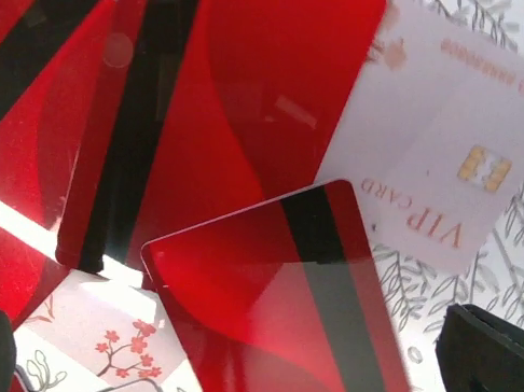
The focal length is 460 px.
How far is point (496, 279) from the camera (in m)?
0.120
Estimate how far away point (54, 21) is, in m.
0.103
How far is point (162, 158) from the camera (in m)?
0.110
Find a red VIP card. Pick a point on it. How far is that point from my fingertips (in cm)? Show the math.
Where the fingertips would meet: at (230, 332), depth ~ 9.5 cm
Red VIP card: at (264, 276), depth ~ 11.8 cm
Ahead = object depth - fingertip depth = 11.8 - 9.5 = 2.3 cm
Right of the fingertips ~ 0.9 cm
Down from the fingertips ~ -0.6 cm
Total distance = sqrt(ahead**2 + right**2 + down**2) = sqrt(2.3**2 + 0.9**2 + (-0.6)**2) = 2.5 cm
